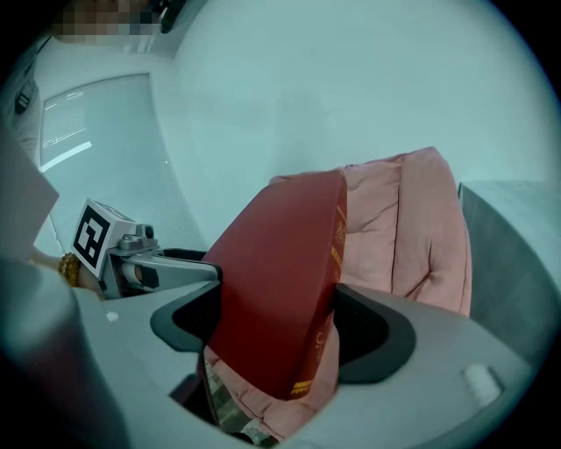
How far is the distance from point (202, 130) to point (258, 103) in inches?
22.40

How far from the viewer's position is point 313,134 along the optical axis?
47.8cm

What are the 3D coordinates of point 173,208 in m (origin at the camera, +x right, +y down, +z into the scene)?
(-0.869, -0.109, 0.915)

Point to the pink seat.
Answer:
[412, 219]

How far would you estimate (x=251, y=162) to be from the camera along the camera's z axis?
70.2 centimetres

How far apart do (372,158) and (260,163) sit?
53.1 cm

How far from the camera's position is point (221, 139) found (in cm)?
74.6

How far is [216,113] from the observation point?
67.8 cm

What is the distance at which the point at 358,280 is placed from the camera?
357 mm

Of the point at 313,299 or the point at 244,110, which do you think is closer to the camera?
the point at 313,299

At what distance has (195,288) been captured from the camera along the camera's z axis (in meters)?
0.06

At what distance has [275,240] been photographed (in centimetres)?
10.5

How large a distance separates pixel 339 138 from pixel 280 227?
1.680 ft

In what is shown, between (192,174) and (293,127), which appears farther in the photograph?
(192,174)

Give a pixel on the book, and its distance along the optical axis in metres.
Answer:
(281, 272), 0.086 metres

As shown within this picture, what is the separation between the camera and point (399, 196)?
0.961ft

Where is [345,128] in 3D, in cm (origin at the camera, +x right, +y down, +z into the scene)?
(24.7, -34.8, 40.3)

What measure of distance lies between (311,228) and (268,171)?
0.64 m

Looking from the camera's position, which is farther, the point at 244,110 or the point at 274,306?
the point at 244,110
